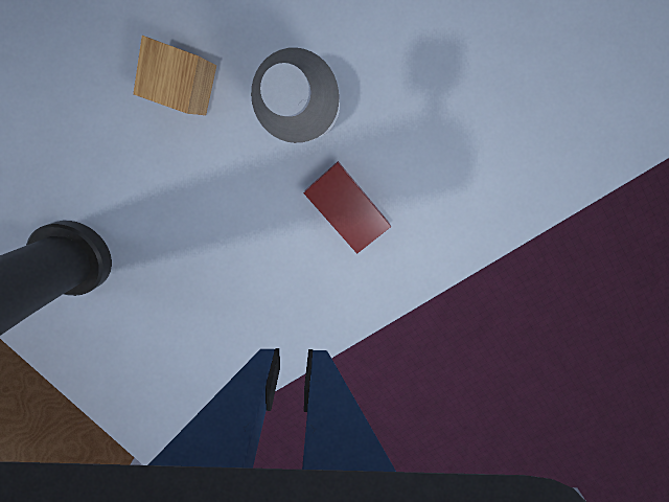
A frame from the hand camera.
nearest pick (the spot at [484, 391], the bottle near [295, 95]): the bottle near [295, 95]
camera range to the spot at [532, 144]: 38.9 centimeters
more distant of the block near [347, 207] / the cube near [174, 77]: the block
